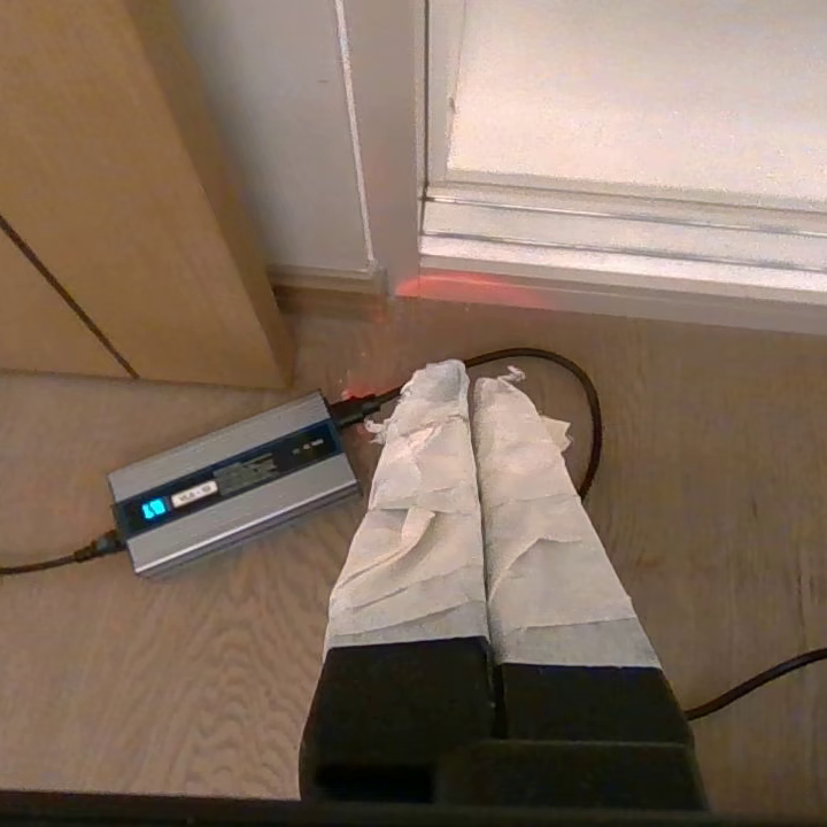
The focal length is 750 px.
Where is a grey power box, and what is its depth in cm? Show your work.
Position in the image: (264, 469)
Edge pixels: (119, 530), (340, 442)
Apparent span = √((340 − 119)² + (530 − 442)²) = 238 px
Actual span ≈ 22.0 cm
Depth = focal length × actual span / apparent span = 750 × 22.0 / 238 = 69.3 cm
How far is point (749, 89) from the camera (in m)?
0.813
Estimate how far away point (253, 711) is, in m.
0.685
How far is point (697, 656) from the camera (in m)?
0.687
